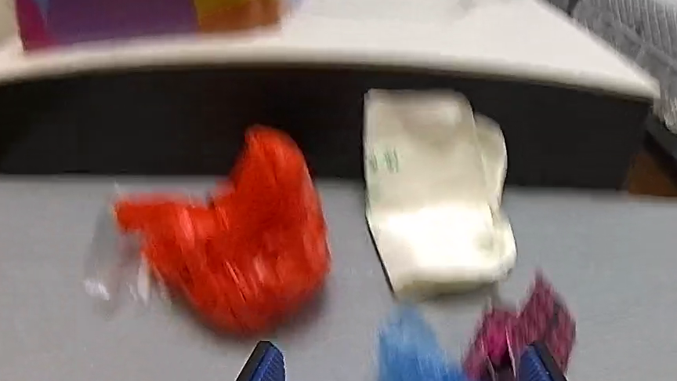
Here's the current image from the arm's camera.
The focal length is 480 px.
Checking the crumpled red bag at <239, 234> against the white bag at <443, 195>, the one with less depth is the crumpled red bag.
A grasp on the white bag at <443, 195> requires a jaw opening of about 96 millimetres.
The white bag at <443, 195> lies at a distance from the crumpled red bag at <239, 234> of about 149 millimetres.
